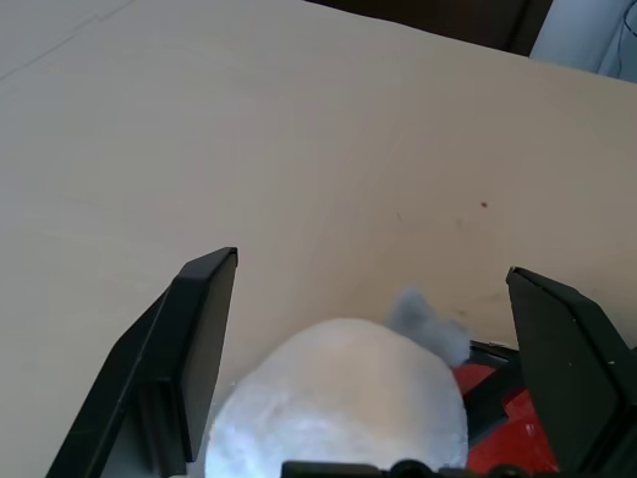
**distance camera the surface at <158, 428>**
Estimated at 8.1 cm.

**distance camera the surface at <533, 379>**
Estimated at 10.6 cm.

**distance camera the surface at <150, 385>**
Estimated at 7.7 cm.

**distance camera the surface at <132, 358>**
Estimated at 8.1 cm.

